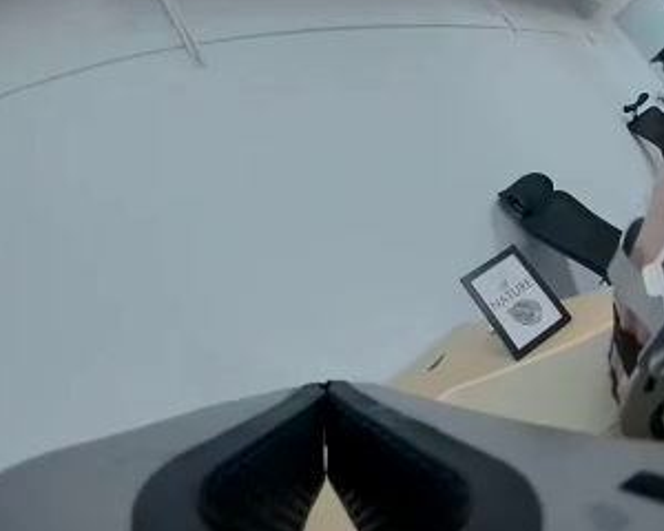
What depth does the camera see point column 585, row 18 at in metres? roughly 3.27 m
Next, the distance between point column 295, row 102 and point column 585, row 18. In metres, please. roughly 5.06 m
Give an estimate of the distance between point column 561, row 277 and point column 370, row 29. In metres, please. roughly 1.51 m
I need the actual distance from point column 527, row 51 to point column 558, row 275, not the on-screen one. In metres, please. roughly 1.80 m
